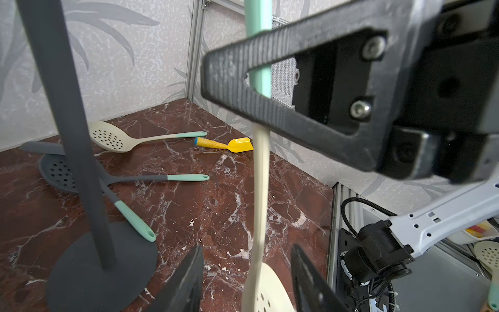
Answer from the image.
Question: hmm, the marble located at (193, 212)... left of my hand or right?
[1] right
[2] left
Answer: [2]

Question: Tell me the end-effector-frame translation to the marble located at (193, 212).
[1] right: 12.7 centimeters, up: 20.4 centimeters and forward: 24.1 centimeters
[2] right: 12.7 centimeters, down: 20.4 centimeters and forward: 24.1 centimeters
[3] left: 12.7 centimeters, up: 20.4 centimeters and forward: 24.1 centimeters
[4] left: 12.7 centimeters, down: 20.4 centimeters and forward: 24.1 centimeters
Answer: [4]

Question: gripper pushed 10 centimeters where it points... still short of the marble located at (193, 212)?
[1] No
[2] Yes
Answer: [2]

